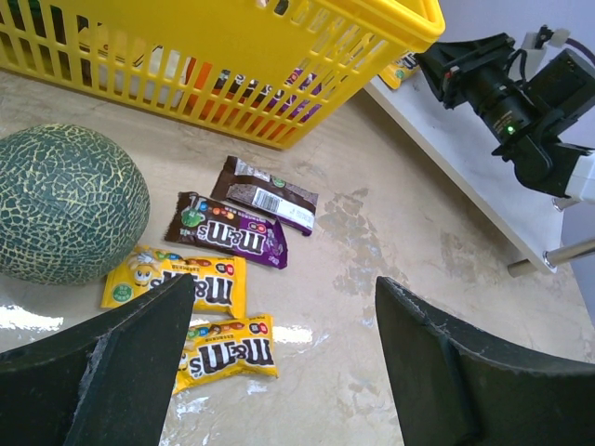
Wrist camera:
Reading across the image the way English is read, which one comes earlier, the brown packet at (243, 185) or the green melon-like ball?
the green melon-like ball
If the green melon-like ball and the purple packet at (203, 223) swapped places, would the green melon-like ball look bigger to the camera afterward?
no
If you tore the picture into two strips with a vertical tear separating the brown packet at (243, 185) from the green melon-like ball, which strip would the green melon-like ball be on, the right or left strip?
left
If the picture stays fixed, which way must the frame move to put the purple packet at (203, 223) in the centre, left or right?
left
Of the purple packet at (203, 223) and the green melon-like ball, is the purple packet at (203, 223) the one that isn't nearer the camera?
yes
